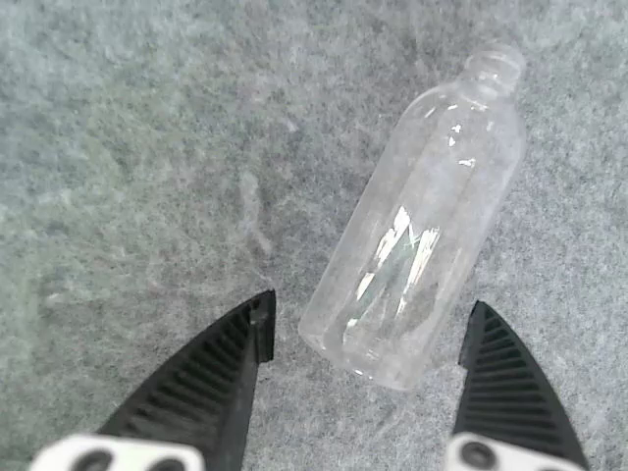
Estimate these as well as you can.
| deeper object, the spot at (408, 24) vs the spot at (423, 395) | spot at (423, 395) |
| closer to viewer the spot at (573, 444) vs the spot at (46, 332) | spot at (573, 444) |
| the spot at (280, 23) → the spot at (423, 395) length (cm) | 15.3 |
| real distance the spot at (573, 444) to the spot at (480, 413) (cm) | 1.7 |
